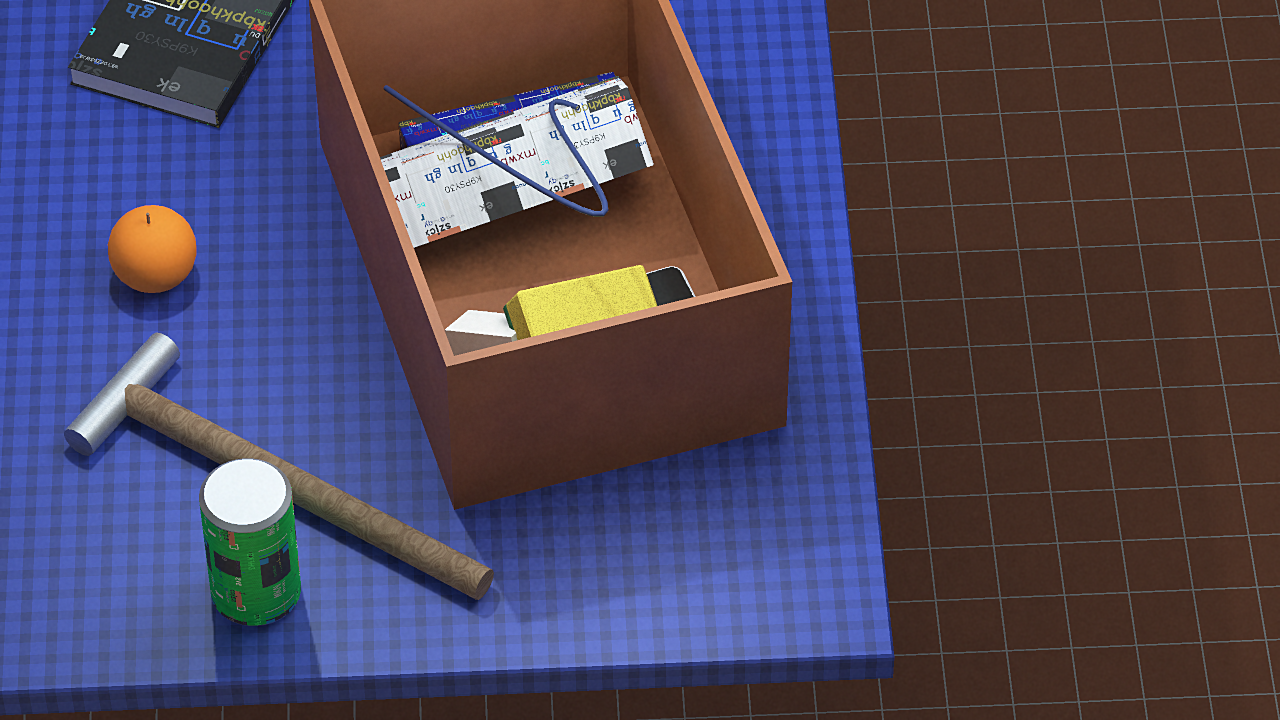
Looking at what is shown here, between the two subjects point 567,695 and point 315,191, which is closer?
point 315,191

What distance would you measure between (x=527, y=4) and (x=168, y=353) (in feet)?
1.296

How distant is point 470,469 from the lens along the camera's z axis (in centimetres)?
335.3

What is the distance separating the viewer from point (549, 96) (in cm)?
358.6

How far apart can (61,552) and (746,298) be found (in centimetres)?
53.9

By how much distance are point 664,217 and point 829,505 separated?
303 mm

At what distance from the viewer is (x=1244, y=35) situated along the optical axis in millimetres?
4658

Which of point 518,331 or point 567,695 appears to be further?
point 567,695

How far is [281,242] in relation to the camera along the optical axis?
11.636 feet

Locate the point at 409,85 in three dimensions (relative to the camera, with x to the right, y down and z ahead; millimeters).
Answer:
(-181, -215, 3580)

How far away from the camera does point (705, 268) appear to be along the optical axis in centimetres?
352.6

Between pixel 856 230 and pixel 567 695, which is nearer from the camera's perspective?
pixel 567 695

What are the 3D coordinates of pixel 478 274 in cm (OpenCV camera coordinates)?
(-12.5, -6.6, 352.3)

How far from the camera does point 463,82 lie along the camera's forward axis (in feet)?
11.801

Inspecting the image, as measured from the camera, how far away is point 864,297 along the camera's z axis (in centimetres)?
444.1

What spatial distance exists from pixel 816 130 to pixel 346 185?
1.250 feet

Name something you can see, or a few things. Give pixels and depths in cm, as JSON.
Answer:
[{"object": "hammer", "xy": [231, 447], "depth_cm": 339.0}]

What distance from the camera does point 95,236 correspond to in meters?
3.550
